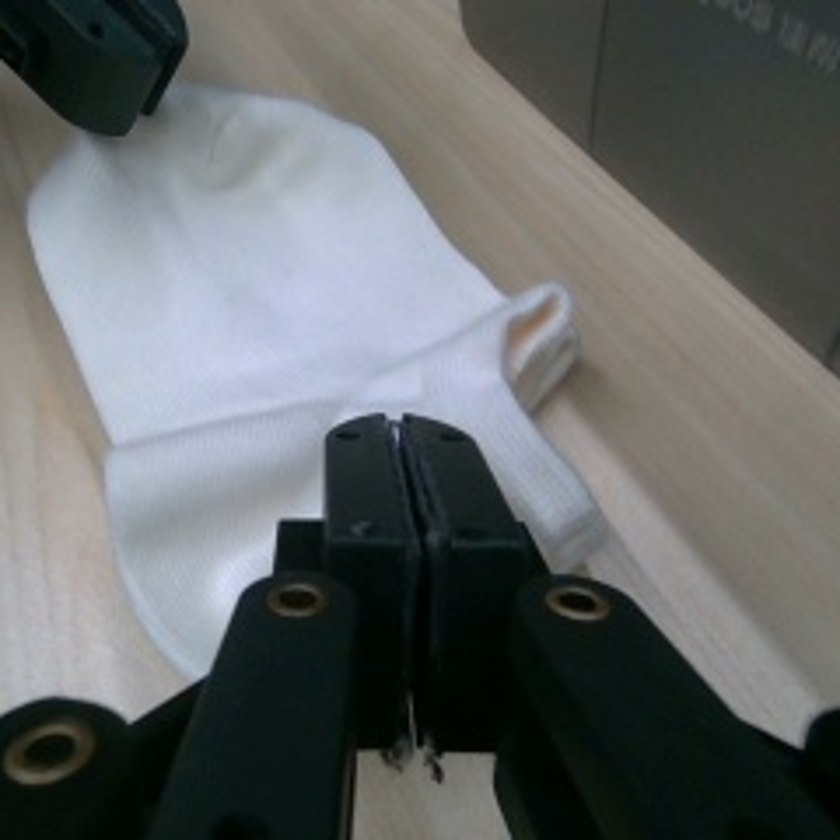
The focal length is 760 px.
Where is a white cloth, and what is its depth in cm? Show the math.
Position in the image: (274, 306)
Edges: (101, 405), (490, 290)
Span in pixels = √((490 − 101)² + (405 − 290)²) = 406 px
Real span ≈ 8.4 cm
Distance = focal length × real span ÷ span in pixels = 760 × 8.4 ÷ 406 = 15.7 cm
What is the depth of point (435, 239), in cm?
16.8
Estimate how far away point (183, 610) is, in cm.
12.1
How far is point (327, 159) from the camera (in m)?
0.169
